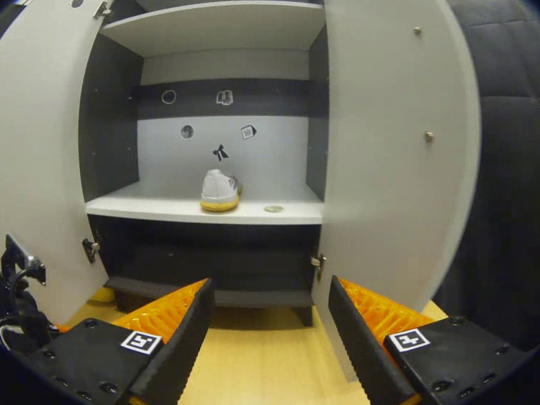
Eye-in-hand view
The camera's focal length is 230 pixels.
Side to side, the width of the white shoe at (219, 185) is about 2.3 inches.
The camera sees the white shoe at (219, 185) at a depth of 13.9 inches.
